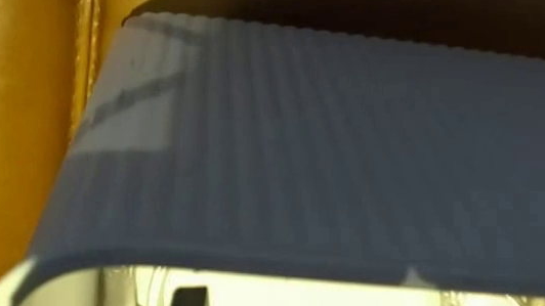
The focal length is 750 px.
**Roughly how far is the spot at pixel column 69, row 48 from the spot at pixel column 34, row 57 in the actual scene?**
1.4cm

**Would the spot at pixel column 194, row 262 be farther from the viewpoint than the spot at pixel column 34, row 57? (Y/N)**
N

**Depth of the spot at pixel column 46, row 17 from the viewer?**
28.0cm

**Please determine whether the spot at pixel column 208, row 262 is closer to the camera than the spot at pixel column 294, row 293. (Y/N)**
Y

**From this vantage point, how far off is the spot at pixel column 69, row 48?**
28.5cm

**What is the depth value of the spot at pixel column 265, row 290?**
32.4cm

